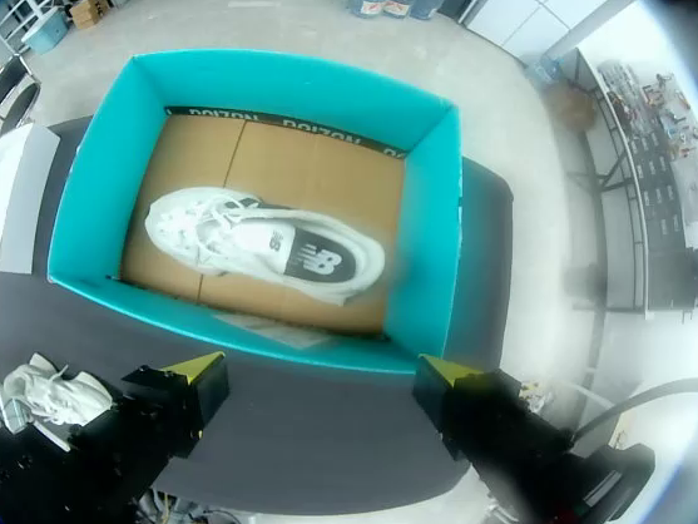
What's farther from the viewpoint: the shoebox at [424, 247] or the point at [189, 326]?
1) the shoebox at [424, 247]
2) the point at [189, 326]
1)
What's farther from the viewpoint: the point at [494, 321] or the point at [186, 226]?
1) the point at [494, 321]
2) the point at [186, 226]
1)
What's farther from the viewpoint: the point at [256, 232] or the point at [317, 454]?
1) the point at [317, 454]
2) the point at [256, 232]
1)
